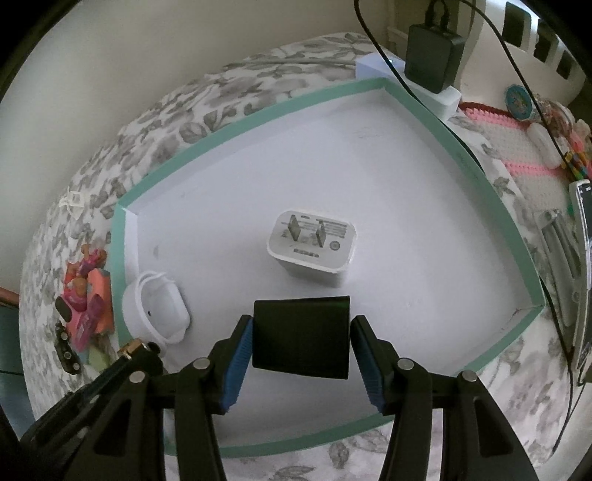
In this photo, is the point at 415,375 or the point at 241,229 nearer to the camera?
the point at 415,375

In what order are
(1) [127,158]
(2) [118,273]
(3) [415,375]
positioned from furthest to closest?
(1) [127,158]
(2) [118,273]
(3) [415,375]

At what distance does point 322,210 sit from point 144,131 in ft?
1.083

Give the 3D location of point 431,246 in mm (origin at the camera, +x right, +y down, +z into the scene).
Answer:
(88, -9, 134)

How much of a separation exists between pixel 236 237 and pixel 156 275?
6.8 cm

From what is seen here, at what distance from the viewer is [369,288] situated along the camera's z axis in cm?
13.5

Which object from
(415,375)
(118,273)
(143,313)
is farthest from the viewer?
(118,273)

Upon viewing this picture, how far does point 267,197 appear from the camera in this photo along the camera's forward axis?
16.6 centimetres

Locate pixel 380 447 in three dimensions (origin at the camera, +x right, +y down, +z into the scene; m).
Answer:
(0.053, 0.123, 0.105)

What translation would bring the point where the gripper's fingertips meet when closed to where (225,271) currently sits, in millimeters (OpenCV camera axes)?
(-54, -29, 27)

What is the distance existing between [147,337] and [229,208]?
0.371 feet

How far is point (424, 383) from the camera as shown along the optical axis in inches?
2.46

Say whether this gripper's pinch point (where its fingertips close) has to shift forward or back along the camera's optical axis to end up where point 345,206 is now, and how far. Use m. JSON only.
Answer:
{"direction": "forward", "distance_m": 0.024}

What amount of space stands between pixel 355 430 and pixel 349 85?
25.6cm

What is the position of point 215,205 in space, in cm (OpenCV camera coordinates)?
(-7.0, -4.5, 17.4)

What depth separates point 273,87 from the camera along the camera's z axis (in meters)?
0.214

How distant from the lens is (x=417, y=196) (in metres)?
0.145

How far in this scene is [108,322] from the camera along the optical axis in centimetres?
16.1

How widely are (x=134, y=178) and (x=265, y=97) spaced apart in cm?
18.9

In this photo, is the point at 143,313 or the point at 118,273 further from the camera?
the point at 118,273

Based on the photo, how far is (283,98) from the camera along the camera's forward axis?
199 mm

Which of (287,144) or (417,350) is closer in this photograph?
(417,350)

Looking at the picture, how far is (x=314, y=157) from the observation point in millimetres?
169

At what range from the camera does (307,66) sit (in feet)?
0.727

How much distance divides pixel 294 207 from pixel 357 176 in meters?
0.053

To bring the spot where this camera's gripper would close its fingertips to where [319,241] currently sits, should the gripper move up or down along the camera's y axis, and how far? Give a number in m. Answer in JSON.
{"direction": "up", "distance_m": 0.045}

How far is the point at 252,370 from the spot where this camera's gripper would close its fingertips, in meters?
0.048
